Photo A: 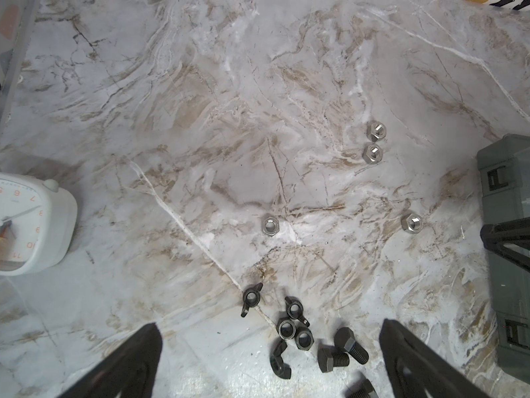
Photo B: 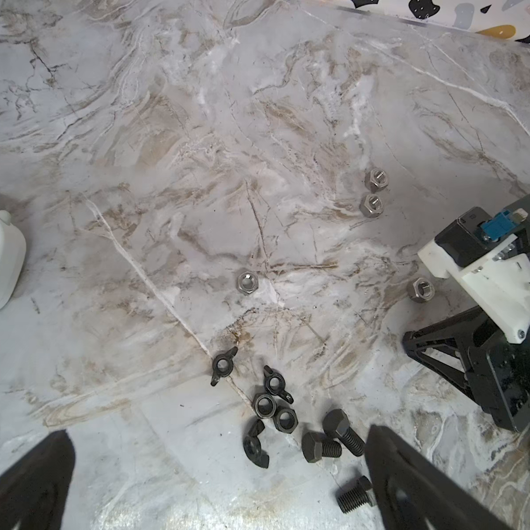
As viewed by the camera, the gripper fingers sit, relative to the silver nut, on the left.
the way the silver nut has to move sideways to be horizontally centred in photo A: left.
